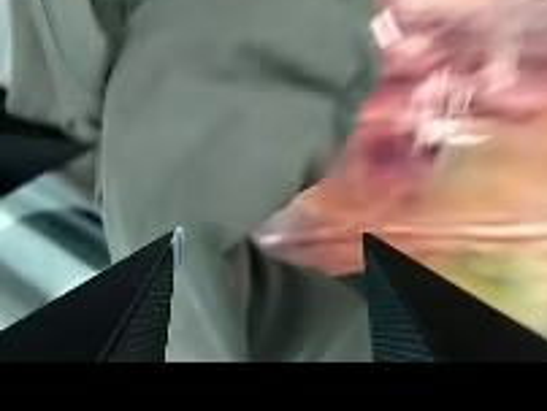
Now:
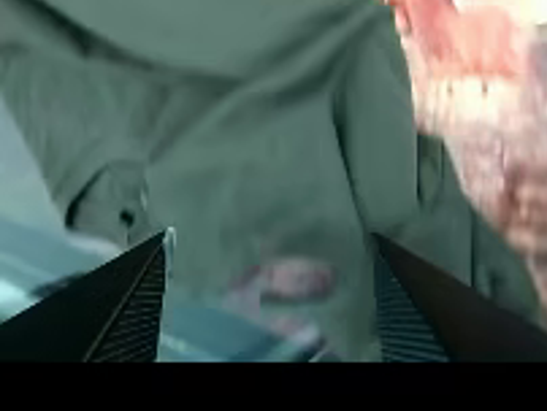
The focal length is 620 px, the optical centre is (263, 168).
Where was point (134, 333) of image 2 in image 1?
on the gripper
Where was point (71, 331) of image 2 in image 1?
on the gripper
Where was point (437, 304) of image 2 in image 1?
on the gripper
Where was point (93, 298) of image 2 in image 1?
on the gripper
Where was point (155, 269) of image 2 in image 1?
on the gripper
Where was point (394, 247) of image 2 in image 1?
on the gripper
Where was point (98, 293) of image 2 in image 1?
on the gripper
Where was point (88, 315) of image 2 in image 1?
on the gripper
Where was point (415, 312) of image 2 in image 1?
on the gripper
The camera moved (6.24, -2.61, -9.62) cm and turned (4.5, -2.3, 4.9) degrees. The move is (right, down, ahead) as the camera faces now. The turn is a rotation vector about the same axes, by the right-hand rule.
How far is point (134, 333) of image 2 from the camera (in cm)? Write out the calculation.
Match in image 1: it moves with the camera, so can't triangulate
Depth: about 16.2 cm
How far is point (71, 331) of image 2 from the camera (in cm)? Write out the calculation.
Match in image 1: it moves with the camera, so can't triangulate
Depth: about 13.0 cm
